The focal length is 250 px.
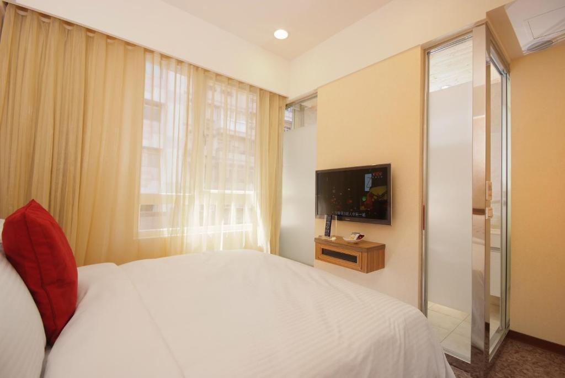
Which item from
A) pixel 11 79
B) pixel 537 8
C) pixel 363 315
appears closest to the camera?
pixel 363 315

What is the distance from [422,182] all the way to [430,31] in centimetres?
130

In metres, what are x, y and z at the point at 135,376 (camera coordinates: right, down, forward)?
(-0.36, 0.46, 0.62)

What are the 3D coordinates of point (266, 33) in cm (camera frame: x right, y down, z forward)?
(-20, -189, 303)

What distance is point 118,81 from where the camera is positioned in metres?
2.45

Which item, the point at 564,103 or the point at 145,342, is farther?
the point at 564,103

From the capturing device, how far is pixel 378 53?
2.50 metres

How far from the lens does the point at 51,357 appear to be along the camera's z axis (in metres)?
0.68

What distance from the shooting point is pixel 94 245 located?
2.30m

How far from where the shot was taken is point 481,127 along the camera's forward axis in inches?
70.1

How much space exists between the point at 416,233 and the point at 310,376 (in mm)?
1783

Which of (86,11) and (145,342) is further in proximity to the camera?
(86,11)

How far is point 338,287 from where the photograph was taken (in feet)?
4.40

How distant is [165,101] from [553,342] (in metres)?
4.11

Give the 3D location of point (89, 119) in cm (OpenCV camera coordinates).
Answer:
(-176, -63, 228)

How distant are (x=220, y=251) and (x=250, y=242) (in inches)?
51.6

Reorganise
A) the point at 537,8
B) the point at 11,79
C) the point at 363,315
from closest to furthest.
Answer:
1. the point at 363,315
2. the point at 537,8
3. the point at 11,79

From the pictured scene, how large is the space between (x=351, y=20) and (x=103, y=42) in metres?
2.53

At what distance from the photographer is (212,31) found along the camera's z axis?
2914 millimetres

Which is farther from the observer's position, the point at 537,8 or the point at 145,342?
the point at 537,8

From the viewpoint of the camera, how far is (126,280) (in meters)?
1.22

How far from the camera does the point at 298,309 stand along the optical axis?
106 cm

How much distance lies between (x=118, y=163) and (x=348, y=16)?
9.27 feet
